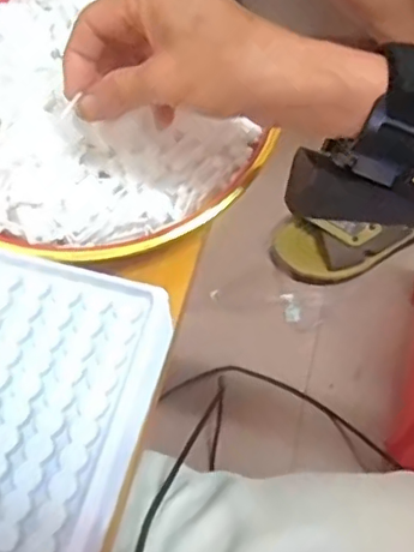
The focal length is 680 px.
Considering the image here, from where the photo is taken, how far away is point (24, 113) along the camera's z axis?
0.378 m

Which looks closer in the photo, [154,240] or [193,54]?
[193,54]

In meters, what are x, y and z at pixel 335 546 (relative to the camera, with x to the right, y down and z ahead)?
(0.081, 0.169, 0.448)

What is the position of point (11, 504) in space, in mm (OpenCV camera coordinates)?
(-79, 91, 289)

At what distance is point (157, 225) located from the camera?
364 mm

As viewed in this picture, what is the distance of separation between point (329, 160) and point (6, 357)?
0.178 meters

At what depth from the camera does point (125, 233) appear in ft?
1.169

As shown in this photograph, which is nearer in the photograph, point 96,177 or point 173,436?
point 96,177

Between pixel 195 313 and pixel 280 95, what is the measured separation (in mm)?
632

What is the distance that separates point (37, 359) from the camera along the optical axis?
0.317m

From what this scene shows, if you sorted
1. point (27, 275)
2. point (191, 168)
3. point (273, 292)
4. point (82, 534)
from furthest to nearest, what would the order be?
point (273, 292)
point (191, 168)
point (27, 275)
point (82, 534)

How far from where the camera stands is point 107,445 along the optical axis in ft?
0.998

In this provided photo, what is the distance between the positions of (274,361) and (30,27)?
567mm

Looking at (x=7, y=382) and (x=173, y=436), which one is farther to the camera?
(x=173, y=436)

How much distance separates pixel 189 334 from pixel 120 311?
567mm

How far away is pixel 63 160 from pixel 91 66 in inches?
2.37

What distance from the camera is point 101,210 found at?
0.370 metres

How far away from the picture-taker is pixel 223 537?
1.608 feet

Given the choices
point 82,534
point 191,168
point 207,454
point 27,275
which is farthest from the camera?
point 207,454

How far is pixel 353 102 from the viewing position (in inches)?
11.27

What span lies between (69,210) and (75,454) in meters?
0.130

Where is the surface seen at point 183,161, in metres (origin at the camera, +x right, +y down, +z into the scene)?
(-0.013, -0.063, 0.372)

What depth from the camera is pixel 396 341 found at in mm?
866
